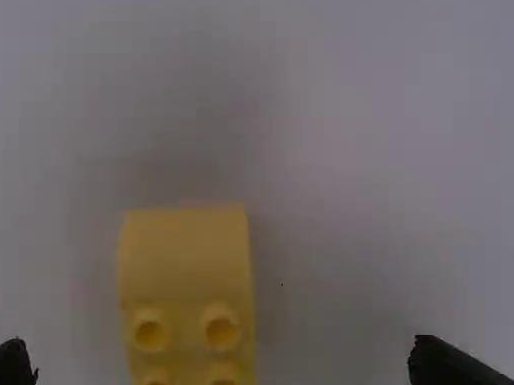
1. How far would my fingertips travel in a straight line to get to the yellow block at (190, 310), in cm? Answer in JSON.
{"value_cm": 1.6}
